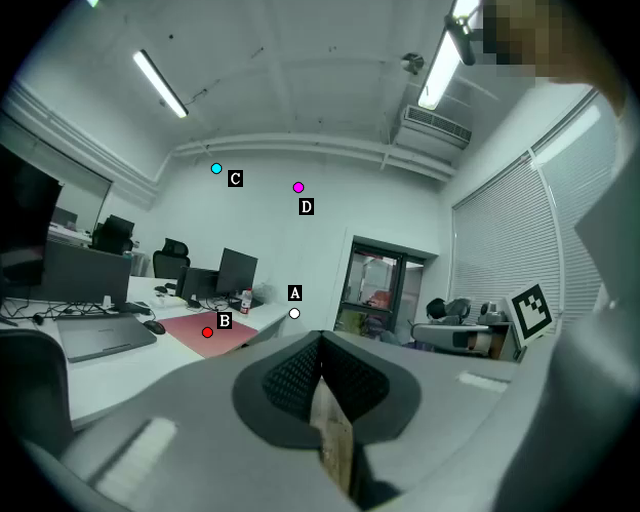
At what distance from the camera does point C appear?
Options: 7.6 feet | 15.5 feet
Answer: 7.6 feet
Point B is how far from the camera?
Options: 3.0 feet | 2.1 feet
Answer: 2.1 feet
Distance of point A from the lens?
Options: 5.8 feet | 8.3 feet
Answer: 5.8 feet
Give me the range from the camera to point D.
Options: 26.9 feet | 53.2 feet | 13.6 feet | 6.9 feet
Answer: 6.9 feet
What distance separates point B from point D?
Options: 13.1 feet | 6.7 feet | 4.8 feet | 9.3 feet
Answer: 6.7 feet
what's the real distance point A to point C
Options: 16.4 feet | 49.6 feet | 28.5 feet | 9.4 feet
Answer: 9.4 feet
